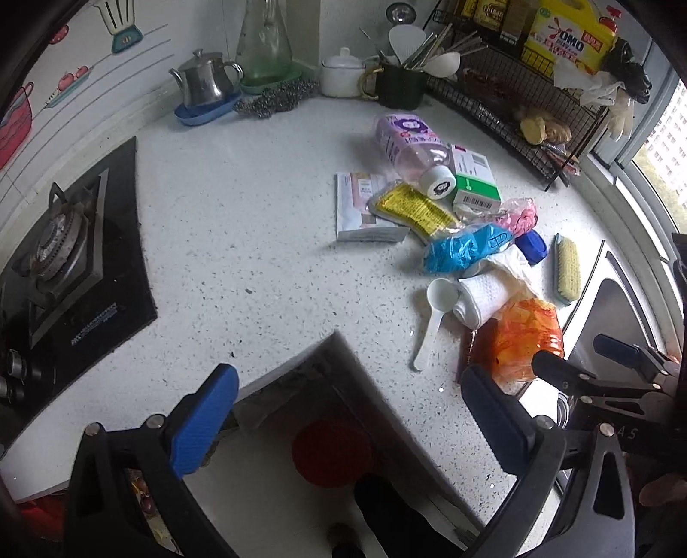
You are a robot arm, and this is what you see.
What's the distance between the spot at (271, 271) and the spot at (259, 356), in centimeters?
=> Approx. 7.7 cm.
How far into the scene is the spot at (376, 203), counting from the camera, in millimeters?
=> Approx. 258 mm.
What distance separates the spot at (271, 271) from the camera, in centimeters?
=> Approx. 22.8 cm.
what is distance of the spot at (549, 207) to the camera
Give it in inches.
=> Approx. 12.3 in.
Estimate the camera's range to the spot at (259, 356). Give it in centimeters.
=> Approx. 19.7 cm.
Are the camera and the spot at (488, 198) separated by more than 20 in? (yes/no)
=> No.
